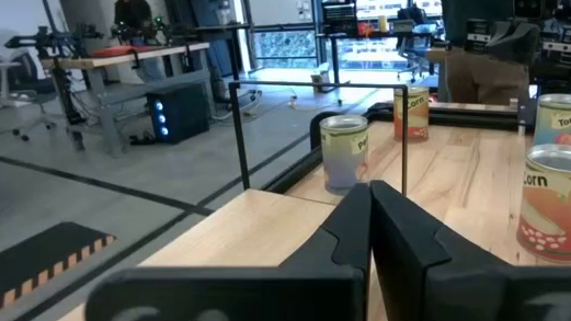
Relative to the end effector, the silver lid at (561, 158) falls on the right.
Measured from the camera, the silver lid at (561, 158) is 33.8 centimetres away.
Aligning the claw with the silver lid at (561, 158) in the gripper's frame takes 20.7 centimetres right and 8.1 centimetres down.
